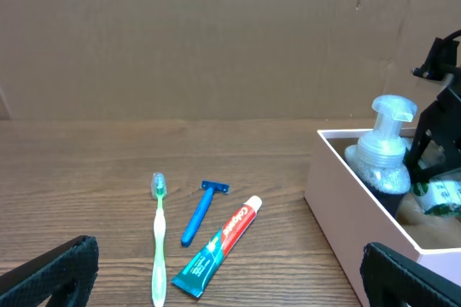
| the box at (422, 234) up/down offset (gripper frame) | 0.159 meters down |
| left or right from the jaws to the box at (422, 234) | right |
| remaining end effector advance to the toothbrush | 0.254 meters |
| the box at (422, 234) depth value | 0.328 meters |
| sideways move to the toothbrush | 0.096 meters to the left |
